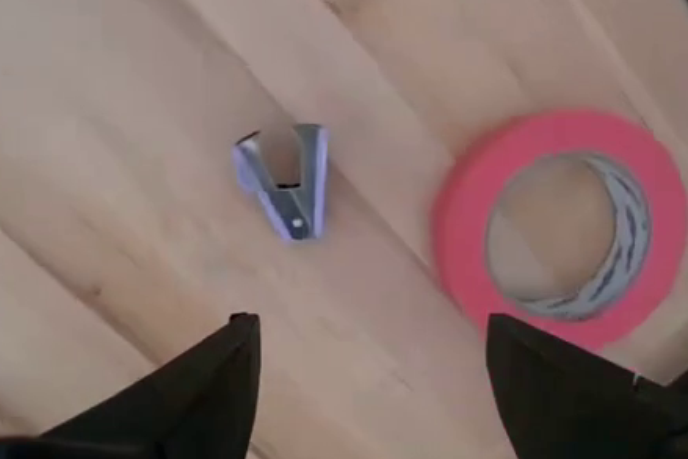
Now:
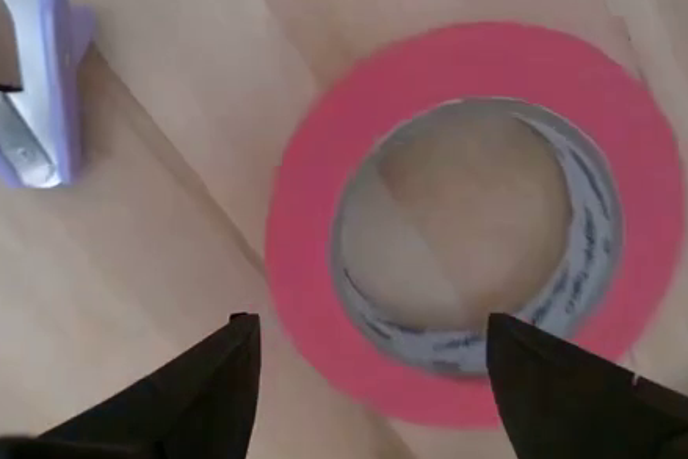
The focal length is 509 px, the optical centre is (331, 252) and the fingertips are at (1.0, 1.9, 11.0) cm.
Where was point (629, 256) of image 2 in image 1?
[659, 229]
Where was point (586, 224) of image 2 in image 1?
[628, 214]
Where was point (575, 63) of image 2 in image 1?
[611, 126]
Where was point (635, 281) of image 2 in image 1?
[666, 244]
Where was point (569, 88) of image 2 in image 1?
[610, 140]
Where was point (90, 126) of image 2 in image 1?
[328, 201]
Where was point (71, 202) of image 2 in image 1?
[312, 249]
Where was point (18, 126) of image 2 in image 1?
[292, 206]
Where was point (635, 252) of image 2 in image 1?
[662, 227]
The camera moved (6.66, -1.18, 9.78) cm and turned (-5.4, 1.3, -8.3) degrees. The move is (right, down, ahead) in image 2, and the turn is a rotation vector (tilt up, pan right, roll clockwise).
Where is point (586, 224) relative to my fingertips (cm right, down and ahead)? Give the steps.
In image 1: (628, 214)
Lens distortion: small
Corrected for the turn = (628, 214) rotated by (5.4, -1.3, 8.3) degrees = (621, 209)
Parallax in x = 621 − 586 = 35 px
Pixels from centre = 621 − 331 = 290 px
Depth = (focal length × move right − pixels from centre × move ahead) / parallax = (509 × 6.66 − 290 × 9.78) / 35 = (3389.94 − 2836.2) / 35 = 553.74 / 35 = 15.8 cm
Right of the camera = (x − centre x) × depth / focal length = (586 − 331) × 15.8 / 509 = 7.9 cm
Down from the camera = (y − centre y) × depth / focal length = (224 − 252) × 15.8 / 509 = -0.9 cm
From the fingertips = (right, down, depth) − fingertips = (7.9, -0.9, 15.8) − (1.0, 1.9, 11.0) = (6.9, -2.8, 4.8) cm
Is that point where the fingertips would close? no
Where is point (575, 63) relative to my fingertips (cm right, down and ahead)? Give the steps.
In image 1: (611, 126)
Lens distortion: small
Corrected for the turn = (611, 126) rotated by (5.4, -1.3, 8.3) degrees = (622, 118)
Parallax in y = 118 − 63 = 55 px
Pixels from centre = 118 − 252 = -134 px
Depth = (focal length × move down − pixels from centre × move ahead) / parallax = (509 × (-1.18) − (-134) × 9.78) / 55 = (-600.62 − (-1310.52)) / 55 = 709.9 / 55 = 12.9 cm
Right of the camera = (x − centre x) × depth / focal length = (575 − 331) × 12.9 / 509 = 6.2 cm
Down from the camera = (y − centre y) × depth / focal length = (63 − 252) × 12.9 / 509 = -4.8 cm
From the fingertips = (right, down, depth) − fingertips = (6.2, -4.8, 12.9) − (1.0, 1.9, 11.0) = (5.2, -6.7, 1.9) cm
Is that point where the fingertips would close? no
